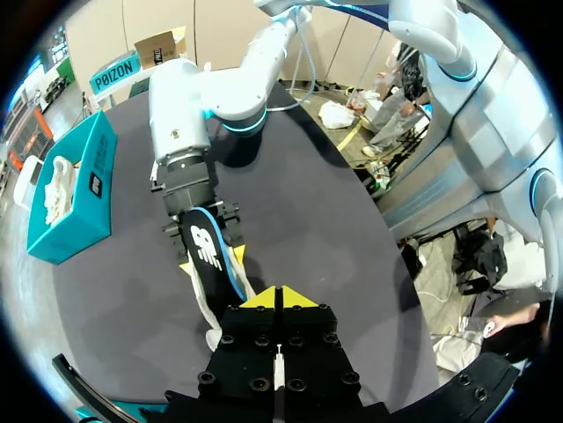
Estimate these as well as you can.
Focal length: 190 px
Q: Is the spot at x=215, y=277 more remote from the camera than the spot at x=227, y=235? Write 1 for yes and 0 for no.
A: 0
Q: Which of these is closer to the viewer: the spot at x=344, y=258 or the spot at x=419, y=285?
A: The spot at x=344, y=258
Q: How far from the camera would you say the spot at x=146, y=171 is?
A: Approx. 38.0 centimetres
Q: What's the z-distance of the spot at x=375, y=345 from the camera?
A: Approx. 30.1 centimetres
Q: If I drew a straight line from the spot at x=215, y=277 to the spot at x=146, y=171, how long would it be?
A: Approx. 36.2 centimetres
Q: Depth reading at the spot at x=426, y=233?
A: Approx. 64.3 centimetres
Q: In the actual world, the spot at x=419, y=285 is how far from the spot at x=344, y=258?
A: Approx. 138.1 centimetres
